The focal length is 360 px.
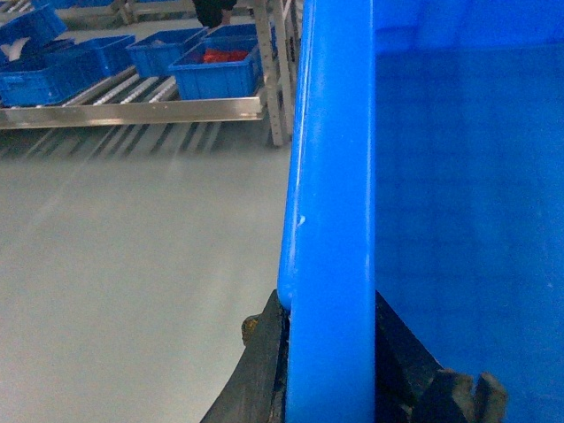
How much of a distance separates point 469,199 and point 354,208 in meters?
0.190

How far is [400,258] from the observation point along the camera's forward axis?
21.9 cm

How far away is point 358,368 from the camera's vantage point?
0.209ft

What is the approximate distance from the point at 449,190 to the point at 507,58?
0.109m

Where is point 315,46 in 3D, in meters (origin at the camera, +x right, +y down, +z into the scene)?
(0.008, -0.039, 0.085)

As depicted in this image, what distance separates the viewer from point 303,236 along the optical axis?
7.0cm

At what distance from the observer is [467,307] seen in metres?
0.204

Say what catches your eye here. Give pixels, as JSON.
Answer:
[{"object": "roller shelf", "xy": [132, 110]}]

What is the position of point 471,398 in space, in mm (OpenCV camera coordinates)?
(32, 32, 60)

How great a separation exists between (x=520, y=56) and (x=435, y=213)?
0.438 feet

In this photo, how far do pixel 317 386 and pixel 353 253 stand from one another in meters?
0.024

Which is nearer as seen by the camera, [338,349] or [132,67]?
[338,349]

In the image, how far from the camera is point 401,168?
0.239 meters

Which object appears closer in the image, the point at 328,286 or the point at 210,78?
the point at 328,286

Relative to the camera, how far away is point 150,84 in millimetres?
2005

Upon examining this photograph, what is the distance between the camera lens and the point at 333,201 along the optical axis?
0.071 meters

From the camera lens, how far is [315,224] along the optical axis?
7.0 cm

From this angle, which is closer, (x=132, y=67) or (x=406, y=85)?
(x=406, y=85)
